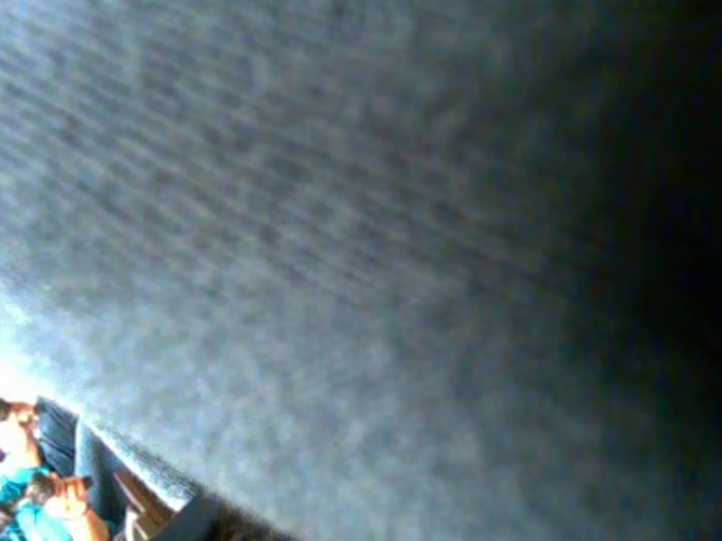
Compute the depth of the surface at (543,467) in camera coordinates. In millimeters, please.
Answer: approximately 55 mm
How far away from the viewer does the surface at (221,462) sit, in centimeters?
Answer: approximately 7 cm
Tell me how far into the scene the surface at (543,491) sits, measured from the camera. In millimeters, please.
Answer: approximately 55 mm
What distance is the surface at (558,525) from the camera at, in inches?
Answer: approximately 2 in
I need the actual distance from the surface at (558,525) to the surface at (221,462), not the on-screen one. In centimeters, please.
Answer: approximately 4 cm
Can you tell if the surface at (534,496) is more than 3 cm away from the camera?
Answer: yes
